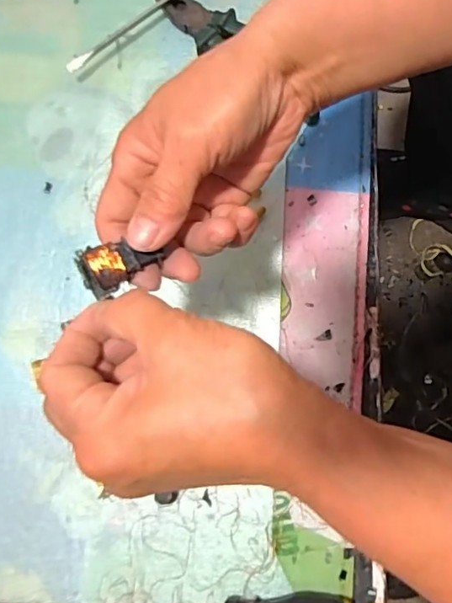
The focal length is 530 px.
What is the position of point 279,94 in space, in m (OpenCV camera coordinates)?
(0.027, -0.101, 0.248)

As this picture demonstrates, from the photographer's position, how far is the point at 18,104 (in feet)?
1.670

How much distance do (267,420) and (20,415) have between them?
326 millimetres

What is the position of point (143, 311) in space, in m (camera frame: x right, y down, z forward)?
(-0.032, 0.002, 0.227)

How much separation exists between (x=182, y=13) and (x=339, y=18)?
28.7cm

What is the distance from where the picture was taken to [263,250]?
1.487ft

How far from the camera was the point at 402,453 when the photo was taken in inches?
8.37

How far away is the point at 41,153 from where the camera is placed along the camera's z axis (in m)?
0.500

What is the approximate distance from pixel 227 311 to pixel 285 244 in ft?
0.249

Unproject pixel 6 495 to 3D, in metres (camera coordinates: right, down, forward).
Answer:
(-0.169, 0.150, 0.467)

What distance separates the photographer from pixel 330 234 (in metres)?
0.452

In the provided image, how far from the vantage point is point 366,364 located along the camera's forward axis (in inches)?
17.40

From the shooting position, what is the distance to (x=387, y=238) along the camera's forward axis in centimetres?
74.7

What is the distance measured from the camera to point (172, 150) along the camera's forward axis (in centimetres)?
23.8

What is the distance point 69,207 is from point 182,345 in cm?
31.6

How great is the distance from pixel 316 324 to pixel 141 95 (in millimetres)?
266

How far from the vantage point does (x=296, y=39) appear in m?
0.245
